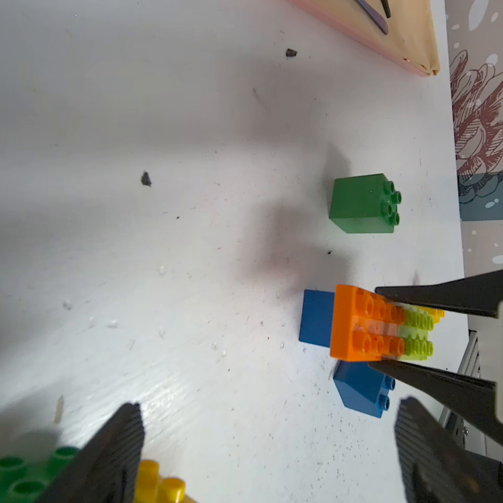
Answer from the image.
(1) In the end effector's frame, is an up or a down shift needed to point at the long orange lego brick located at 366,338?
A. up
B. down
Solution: B
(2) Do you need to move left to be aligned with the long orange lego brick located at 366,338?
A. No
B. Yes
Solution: A
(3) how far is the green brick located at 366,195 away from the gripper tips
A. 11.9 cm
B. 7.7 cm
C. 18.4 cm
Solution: C
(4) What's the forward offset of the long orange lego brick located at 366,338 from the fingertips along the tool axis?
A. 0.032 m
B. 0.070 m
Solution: B
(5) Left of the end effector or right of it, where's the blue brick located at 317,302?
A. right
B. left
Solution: A
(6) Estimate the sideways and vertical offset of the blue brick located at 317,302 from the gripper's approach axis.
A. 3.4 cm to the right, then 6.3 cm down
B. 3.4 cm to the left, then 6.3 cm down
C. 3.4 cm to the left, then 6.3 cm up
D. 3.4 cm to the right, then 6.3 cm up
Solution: A
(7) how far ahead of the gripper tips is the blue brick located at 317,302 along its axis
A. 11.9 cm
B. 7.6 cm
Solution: A
